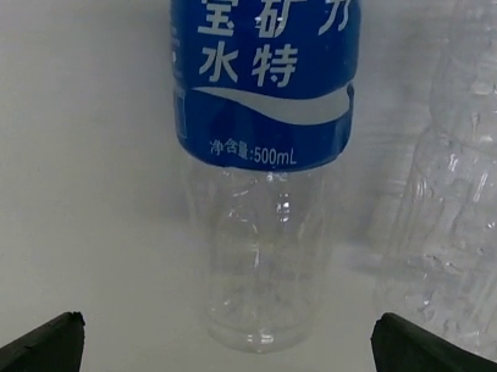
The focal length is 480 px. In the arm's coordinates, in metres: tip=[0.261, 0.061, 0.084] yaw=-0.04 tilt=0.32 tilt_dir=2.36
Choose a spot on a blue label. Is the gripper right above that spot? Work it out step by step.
Blue label: pixel (266, 23)
Spot straight below the gripper: (279, 171)
Gap right in the image ≈ 0.002 m
Gap up in the image ≈ 0.077 m
Image right, in the arm's axes = (cos(yaw), sin(yaw)) = (cos(-0.04), sin(-0.04)) = (0.999, -0.040)
Image up, in the arm's axes = (-sin(yaw), cos(yaw)) = (0.040, 0.999)
Move = gap right × image right + gap up × image up = 0.002 × (0.999, -0.040) + 0.077 × (0.040, 0.999) = (0.005, 0.077) m
Goal = tip + move = (0.261, 0.061) + (0.005, 0.077) = (0.266, 0.138) m
Distance to move = √(0.005² + 0.077²) = 0.077 m
Lined up (within 0.02 m)? 0.077 ≥ 0.02, so no
